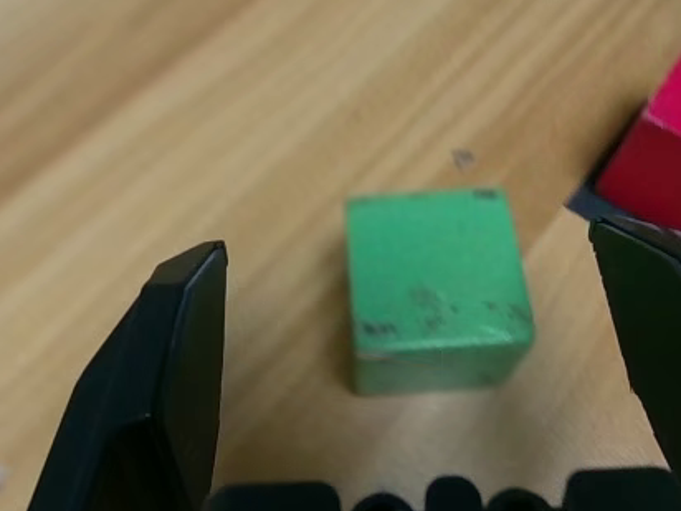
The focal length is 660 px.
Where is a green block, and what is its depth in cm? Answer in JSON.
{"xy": [438, 290], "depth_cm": 14.5}
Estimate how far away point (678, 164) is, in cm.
17.5
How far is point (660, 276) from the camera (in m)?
0.10
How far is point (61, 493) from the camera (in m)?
0.07
